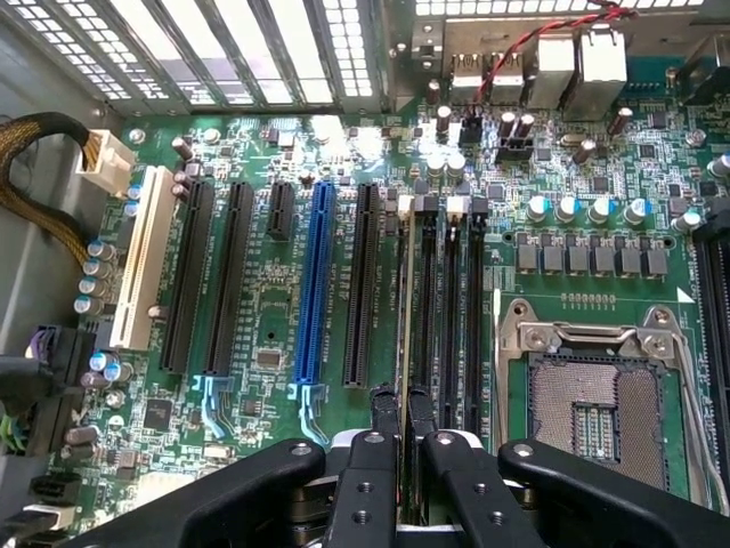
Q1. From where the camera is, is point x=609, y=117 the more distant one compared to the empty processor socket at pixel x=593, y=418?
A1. yes

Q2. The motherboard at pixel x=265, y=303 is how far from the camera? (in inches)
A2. 8.1

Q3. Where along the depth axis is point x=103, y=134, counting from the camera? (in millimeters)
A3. 210

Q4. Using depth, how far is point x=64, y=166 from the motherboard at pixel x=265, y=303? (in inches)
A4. 4.5

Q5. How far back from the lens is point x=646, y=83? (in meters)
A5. 0.204

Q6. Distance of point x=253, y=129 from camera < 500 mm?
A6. yes

